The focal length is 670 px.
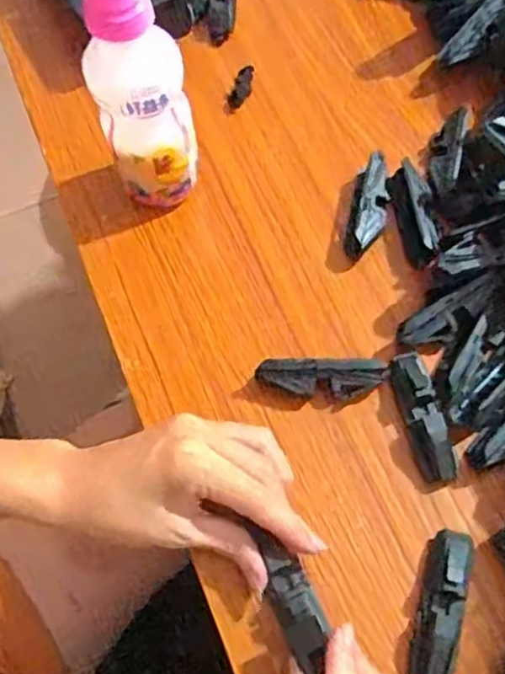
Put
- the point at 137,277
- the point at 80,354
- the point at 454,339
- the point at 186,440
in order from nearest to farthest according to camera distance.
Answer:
the point at 186,440 < the point at 454,339 < the point at 137,277 < the point at 80,354

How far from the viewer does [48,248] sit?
47.06 inches

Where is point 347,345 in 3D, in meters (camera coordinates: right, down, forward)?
(0.056, 0.005, 0.399)

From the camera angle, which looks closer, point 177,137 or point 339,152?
point 177,137

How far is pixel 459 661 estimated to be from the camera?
31.6 centimetres

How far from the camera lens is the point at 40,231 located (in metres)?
1.221

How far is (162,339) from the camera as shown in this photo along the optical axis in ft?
1.335

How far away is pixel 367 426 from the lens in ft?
1.221

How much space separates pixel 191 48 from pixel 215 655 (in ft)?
1.582

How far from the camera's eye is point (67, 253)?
1193mm

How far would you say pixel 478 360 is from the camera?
1.214 feet

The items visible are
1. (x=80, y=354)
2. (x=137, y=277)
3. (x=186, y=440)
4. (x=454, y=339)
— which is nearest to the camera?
(x=186, y=440)

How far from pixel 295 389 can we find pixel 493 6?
11.92 inches

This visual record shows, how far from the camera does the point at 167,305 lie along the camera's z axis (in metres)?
0.418

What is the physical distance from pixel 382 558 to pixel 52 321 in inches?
35.15

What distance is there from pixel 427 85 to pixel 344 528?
12.21 inches

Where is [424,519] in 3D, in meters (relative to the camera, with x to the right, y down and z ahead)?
(0.091, 0.096, 0.350)

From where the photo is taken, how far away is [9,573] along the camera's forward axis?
51.7cm

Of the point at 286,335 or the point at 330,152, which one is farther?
the point at 330,152

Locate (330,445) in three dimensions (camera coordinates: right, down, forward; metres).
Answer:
(0.043, 0.060, 0.371)

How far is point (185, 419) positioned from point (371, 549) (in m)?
0.120

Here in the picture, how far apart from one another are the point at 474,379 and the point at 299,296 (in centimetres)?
11.6

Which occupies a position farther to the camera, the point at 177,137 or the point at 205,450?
the point at 177,137
